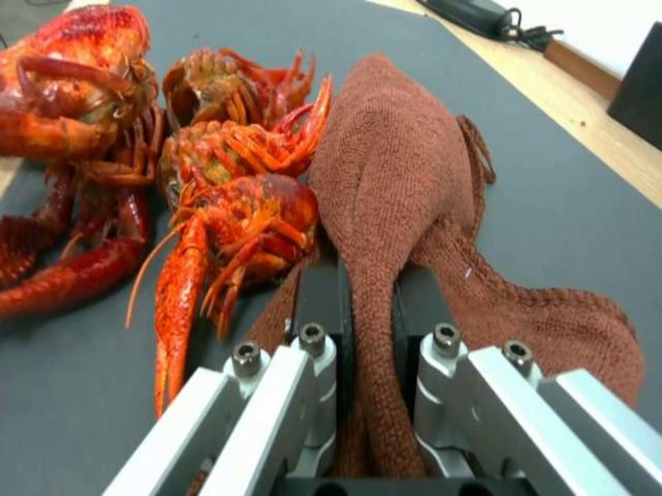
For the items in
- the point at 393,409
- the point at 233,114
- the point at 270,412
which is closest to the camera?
the point at 270,412

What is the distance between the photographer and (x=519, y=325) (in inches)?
5.67

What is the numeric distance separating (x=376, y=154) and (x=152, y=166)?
0.120 meters

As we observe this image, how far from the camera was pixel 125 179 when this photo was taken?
0.164 metres

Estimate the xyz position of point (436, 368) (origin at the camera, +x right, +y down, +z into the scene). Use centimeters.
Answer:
(2.5, 2.2, 8.1)

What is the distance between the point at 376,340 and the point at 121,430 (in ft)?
0.310

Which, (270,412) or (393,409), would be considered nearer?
(270,412)

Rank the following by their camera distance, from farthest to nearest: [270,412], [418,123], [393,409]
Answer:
[418,123] > [393,409] > [270,412]

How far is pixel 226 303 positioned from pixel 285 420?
0.076 m

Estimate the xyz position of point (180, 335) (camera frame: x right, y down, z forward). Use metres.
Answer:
(-0.053, 0.023, 0.120)

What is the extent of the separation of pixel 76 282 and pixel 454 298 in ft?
0.532

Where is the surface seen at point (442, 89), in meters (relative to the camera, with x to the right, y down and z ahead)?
(0.114, -0.122, 0.343)

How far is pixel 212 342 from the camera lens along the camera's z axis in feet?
0.446

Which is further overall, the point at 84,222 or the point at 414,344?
the point at 84,222

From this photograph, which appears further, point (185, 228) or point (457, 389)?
point (185, 228)

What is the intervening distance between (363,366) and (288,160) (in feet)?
0.318

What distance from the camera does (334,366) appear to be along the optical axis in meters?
0.087

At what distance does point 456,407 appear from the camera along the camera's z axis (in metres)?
0.080

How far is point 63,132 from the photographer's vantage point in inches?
5.78

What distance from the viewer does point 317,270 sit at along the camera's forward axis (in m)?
0.114

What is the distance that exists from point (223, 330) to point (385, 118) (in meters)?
0.090

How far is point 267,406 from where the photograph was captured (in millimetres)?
67

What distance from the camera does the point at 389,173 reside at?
0.405 feet
